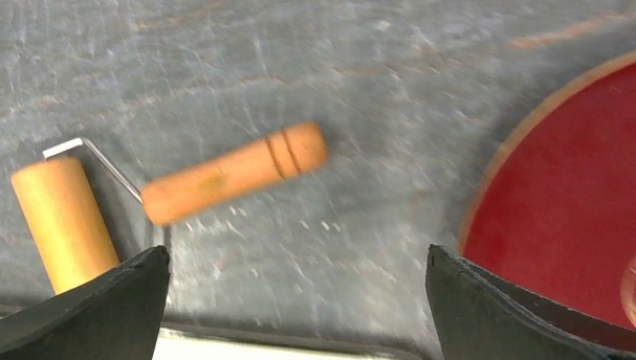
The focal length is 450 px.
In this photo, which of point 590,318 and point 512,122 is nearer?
point 590,318

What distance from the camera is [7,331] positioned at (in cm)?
7.6

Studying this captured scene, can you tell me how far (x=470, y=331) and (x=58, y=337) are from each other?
8.9 cm

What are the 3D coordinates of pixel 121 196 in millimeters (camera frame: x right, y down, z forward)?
(-131, 11, 295)

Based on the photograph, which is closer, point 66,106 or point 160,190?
point 160,190

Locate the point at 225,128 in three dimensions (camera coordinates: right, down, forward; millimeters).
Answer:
(-60, -33, 294)

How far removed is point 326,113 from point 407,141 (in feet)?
0.18

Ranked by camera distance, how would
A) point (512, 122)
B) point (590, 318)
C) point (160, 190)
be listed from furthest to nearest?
point (512, 122) > point (160, 190) > point (590, 318)

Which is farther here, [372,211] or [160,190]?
[372,211]

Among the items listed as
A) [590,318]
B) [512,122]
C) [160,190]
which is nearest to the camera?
[590,318]

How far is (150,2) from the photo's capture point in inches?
11.59

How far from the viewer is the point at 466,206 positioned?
292 mm

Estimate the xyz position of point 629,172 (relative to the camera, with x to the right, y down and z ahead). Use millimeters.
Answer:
(192, -5, 286)

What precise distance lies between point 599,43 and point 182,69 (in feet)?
0.86

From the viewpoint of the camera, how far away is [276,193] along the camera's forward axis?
0.29 metres

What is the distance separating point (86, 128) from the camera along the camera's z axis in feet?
0.97

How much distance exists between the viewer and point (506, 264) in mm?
283

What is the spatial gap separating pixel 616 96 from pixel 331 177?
0.18 m

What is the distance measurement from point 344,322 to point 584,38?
0.771 feet

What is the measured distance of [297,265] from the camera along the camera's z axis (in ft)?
0.96

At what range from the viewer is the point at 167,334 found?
0.29 meters

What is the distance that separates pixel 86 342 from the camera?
87 mm

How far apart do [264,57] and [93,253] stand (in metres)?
0.16
